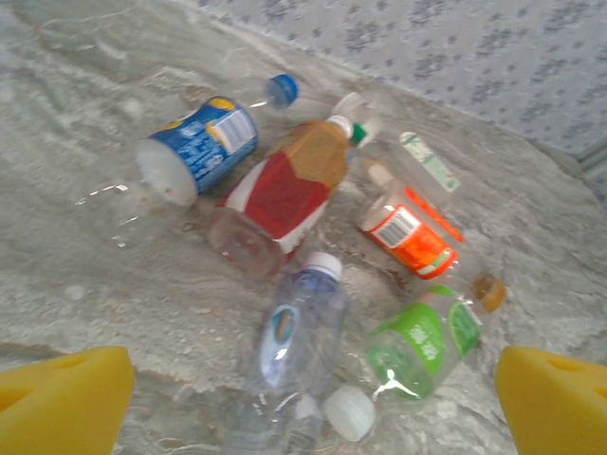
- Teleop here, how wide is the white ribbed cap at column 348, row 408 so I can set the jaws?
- about 3.1 centimetres
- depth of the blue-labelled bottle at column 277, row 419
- about 25.8 centimetres
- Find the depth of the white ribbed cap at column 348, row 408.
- about 24.1 centimetres
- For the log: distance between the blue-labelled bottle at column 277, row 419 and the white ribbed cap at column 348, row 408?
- about 5.3 centimetres
